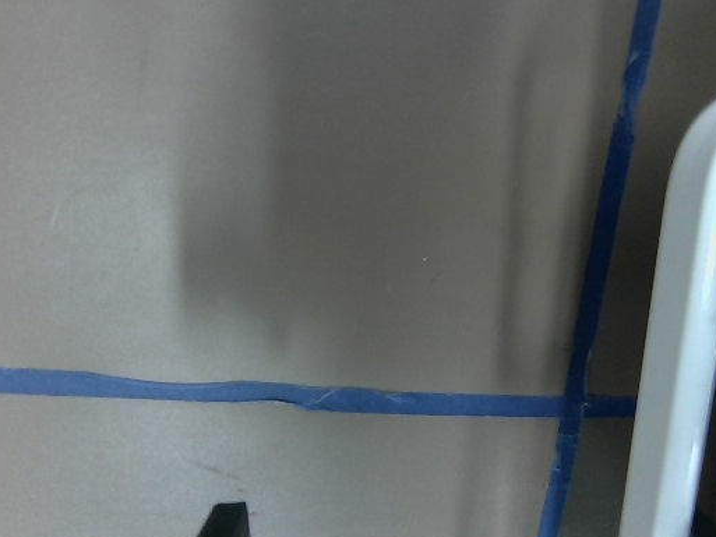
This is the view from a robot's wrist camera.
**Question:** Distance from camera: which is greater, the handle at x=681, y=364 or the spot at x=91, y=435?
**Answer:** spot at x=91, y=435

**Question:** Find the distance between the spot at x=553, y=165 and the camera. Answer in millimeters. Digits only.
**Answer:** 259

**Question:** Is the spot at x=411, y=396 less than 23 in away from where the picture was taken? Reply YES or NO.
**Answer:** YES

